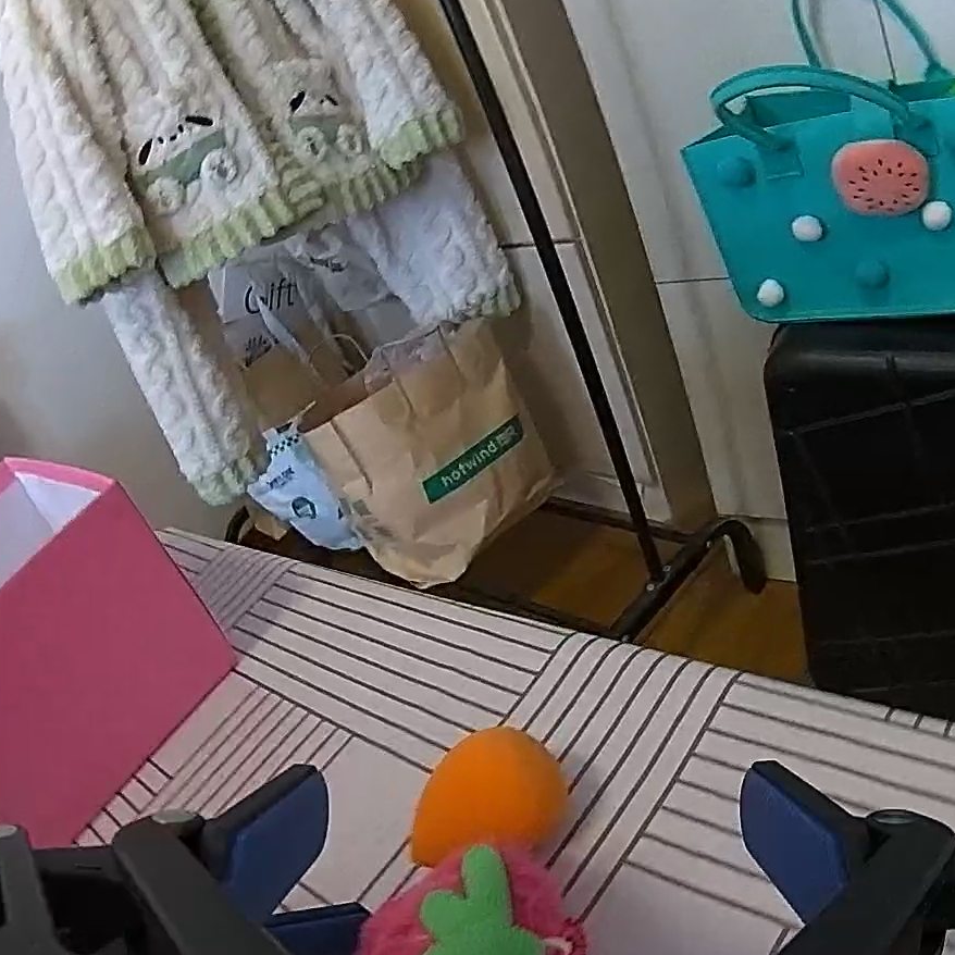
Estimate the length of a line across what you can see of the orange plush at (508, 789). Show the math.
Actual size ≈ 4.5 cm
Endpoints: (417, 803), (567, 780)
Apparent size = √((567 - 417)² + (803 - 780)²) = 152 px
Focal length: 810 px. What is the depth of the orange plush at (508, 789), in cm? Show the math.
Depth = focal length × actual size / apparent size = 810 × 4.5 / 152 = 24.0 cm
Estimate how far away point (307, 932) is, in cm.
19.3
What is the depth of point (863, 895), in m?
0.076
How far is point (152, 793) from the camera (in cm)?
32.0
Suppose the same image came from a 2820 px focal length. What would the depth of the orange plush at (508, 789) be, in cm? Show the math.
Depth = focal length × actual size / apparent size = 2820 × 4.5 / 152 = 83.5 cm
